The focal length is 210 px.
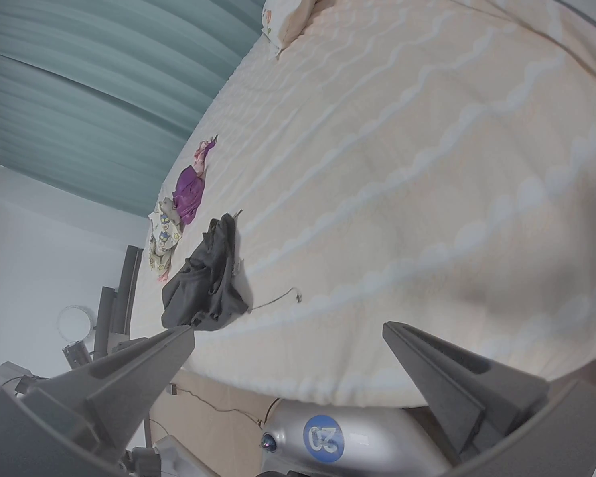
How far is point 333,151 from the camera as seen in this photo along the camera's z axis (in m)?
0.24

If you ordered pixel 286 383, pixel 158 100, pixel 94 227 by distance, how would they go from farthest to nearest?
1. pixel 94 227
2. pixel 158 100
3. pixel 286 383

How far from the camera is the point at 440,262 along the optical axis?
0.433ft

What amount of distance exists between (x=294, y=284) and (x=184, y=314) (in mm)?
257

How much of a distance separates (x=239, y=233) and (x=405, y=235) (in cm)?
27.1

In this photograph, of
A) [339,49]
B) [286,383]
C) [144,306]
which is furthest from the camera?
[144,306]

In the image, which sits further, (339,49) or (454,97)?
(339,49)

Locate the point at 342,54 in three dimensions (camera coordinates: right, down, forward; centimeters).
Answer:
(8.1, -30.8, 27.2)

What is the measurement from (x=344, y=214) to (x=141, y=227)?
3231 millimetres

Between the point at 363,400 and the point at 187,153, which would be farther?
the point at 187,153

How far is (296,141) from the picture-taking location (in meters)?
0.30

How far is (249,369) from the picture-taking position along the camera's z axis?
0.25 meters

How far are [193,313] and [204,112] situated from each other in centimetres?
174.7

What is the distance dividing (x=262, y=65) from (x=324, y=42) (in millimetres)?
342

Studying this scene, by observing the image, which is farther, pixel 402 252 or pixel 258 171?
pixel 258 171

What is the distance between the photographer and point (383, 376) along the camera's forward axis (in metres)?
0.14

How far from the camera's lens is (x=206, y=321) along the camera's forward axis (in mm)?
330

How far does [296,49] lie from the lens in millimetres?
402

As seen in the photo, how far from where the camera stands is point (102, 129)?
128.6 cm

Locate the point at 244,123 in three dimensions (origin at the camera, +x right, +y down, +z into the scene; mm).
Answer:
(-140, -304, 493)

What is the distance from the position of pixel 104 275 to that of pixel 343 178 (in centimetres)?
320.2

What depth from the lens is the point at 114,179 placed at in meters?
1.83

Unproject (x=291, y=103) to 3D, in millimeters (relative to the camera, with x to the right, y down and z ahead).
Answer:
(-9, -249, 339)
